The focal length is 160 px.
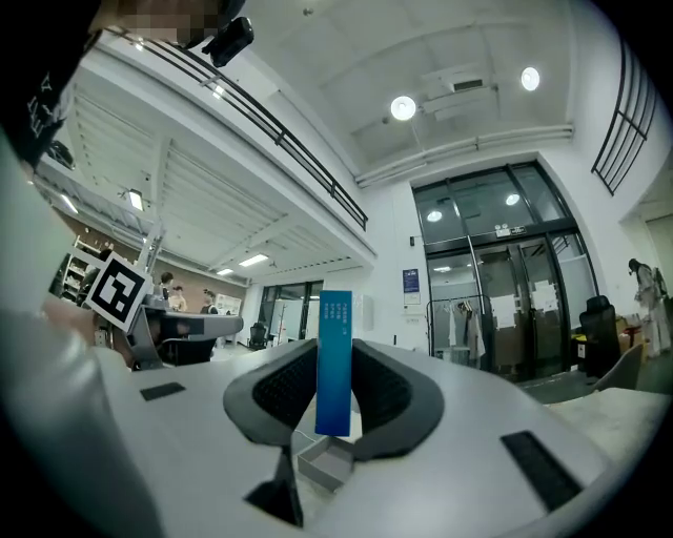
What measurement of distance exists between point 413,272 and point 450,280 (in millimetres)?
698

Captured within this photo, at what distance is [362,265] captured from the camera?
3208mm

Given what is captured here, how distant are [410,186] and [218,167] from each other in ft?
12.099

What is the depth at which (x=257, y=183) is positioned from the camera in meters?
1.417

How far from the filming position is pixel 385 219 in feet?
11.251

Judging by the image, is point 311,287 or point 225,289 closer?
point 311,287

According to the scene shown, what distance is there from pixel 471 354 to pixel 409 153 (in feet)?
14.991

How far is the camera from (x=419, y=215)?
3.170 m

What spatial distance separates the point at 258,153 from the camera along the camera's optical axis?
132.6 cm

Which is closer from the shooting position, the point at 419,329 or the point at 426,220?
the point at 419,329

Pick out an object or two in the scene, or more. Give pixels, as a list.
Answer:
- open box (323, 464)

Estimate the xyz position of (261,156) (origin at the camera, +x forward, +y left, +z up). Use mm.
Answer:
(1354, 773, 1121)

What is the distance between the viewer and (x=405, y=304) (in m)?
2.610

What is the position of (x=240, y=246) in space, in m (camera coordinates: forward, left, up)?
(3.173, 2.116, 0.421)

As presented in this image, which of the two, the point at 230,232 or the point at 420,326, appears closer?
the point at 420,326

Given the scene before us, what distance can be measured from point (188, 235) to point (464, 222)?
597.2cm

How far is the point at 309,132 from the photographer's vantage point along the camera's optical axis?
104.10 inches

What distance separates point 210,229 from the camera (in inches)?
105.00
